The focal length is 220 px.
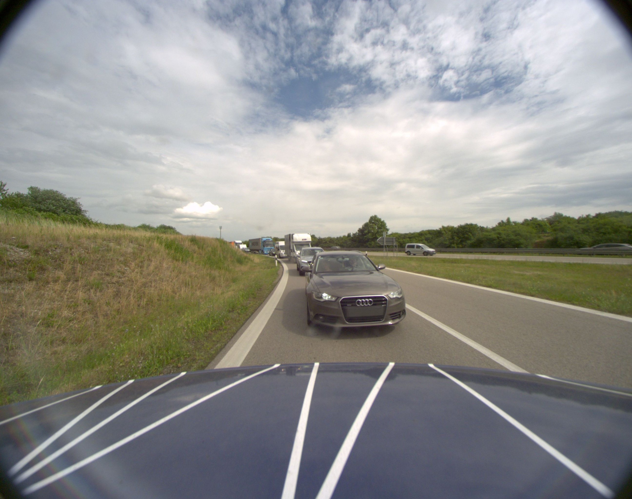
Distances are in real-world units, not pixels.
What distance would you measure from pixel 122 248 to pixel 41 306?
538 cm

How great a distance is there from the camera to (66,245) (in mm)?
7441

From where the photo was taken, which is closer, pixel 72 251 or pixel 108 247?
pixel 72 251

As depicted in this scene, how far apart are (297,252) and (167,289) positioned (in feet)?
48.3

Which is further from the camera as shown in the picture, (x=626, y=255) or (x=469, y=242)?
(x=469, y=242)

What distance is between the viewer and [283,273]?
49.0ft

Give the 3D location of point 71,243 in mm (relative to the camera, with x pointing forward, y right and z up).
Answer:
(7840, -8681, 306)

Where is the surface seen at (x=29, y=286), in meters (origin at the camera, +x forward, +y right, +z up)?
(5.26, -6.81, -0.81)

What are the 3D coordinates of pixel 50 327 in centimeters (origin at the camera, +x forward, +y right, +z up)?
(468, -563, -159)

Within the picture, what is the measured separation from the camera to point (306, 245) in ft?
78.2

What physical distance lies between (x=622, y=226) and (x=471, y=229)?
2114 cm

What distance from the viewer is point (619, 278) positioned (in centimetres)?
1277

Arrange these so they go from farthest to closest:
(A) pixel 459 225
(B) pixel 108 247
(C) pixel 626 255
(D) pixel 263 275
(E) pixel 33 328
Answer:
(A) pixel 459 225, (C) pixel 626 255, (D) pixel 263 275, (B) pixel 108 247, (E) pixel 33 328

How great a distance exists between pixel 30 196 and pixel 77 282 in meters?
67.7

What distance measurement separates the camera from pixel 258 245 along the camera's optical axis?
56599mm

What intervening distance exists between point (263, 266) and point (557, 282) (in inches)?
766

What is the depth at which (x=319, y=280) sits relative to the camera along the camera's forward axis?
4884 millimetres

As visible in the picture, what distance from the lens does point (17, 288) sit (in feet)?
16.6

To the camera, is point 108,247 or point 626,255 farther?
point 626,255

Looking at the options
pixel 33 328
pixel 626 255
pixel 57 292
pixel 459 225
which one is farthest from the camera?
pixel 459 225

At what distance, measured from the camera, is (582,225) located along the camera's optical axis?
40216mm

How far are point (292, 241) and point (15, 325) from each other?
20.0 m

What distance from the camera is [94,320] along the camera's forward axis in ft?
17.9
